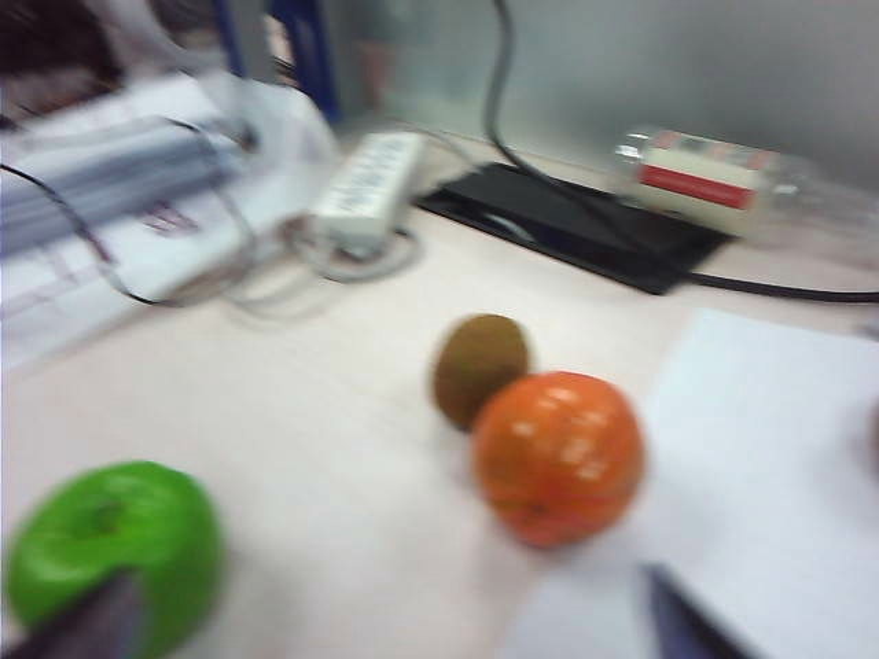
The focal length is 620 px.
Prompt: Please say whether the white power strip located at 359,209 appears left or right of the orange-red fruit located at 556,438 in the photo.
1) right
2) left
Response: 2

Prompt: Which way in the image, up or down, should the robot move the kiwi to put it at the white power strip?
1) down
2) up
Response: 2

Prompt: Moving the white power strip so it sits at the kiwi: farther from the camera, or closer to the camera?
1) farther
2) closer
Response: 2

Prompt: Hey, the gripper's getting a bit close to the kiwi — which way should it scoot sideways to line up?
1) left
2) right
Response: 2

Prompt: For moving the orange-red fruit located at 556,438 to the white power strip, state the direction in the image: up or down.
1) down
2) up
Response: 2

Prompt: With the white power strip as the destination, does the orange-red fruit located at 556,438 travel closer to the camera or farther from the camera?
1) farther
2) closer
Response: 1

